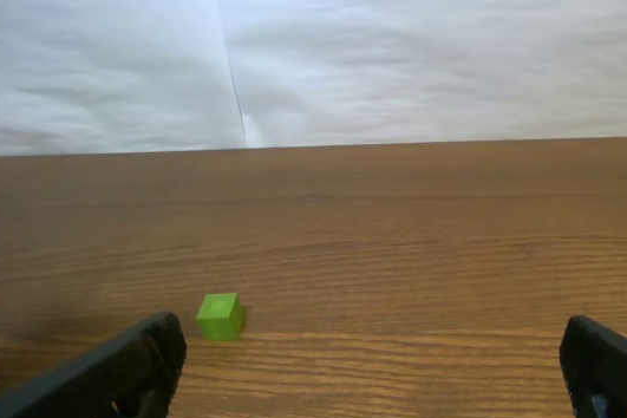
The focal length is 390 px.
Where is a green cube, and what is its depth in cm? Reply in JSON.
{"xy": [220, 315], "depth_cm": 30.7}
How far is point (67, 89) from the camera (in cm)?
60.7
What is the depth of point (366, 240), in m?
0.421
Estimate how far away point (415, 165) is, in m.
0.567
